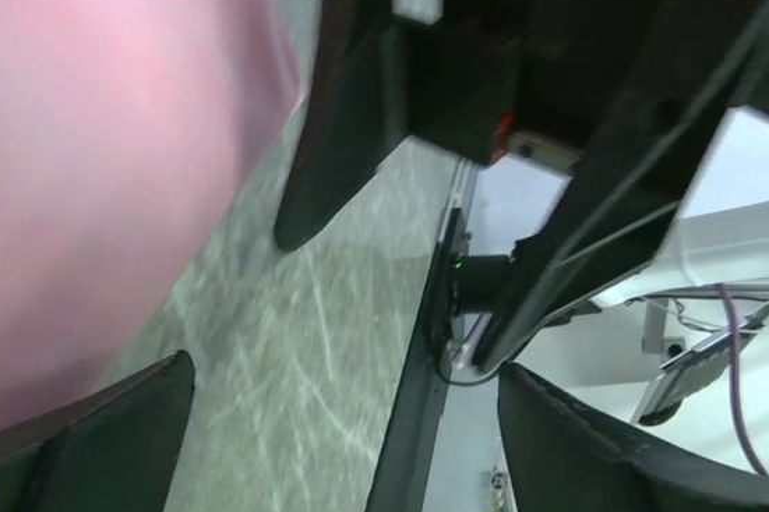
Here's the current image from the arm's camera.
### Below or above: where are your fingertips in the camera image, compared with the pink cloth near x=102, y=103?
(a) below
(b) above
(a) below

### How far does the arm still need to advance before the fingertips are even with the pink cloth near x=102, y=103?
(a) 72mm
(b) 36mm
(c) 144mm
(a) 72mm

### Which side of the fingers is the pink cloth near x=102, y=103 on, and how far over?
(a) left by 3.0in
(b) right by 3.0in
(a) left by 3.0in

